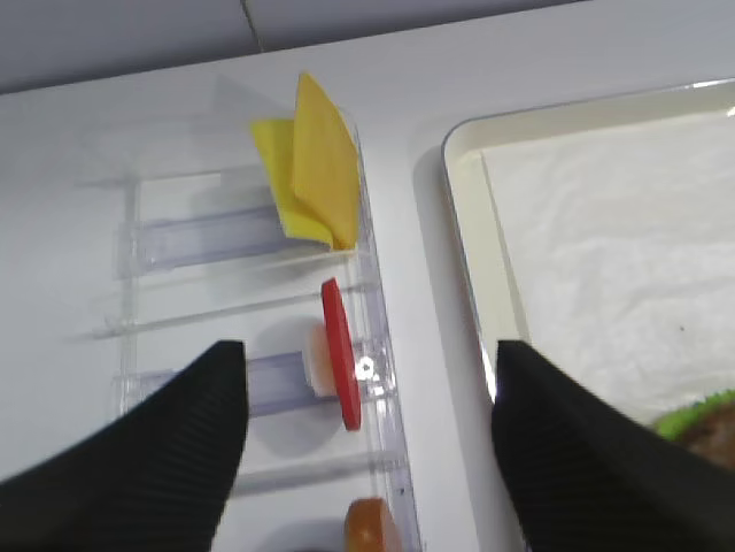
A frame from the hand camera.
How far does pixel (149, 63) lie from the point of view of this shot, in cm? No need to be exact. I'd estimate 48 centimetres.
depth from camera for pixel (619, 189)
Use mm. That's 392 millimetres.
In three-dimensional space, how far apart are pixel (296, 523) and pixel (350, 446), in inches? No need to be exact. That's roughly 2 inches.
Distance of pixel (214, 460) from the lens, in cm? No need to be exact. Roughly 10 centimetres from the viewpoint.
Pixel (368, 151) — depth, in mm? It's about 422 millimetres away.
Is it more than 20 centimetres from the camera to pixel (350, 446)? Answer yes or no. yes
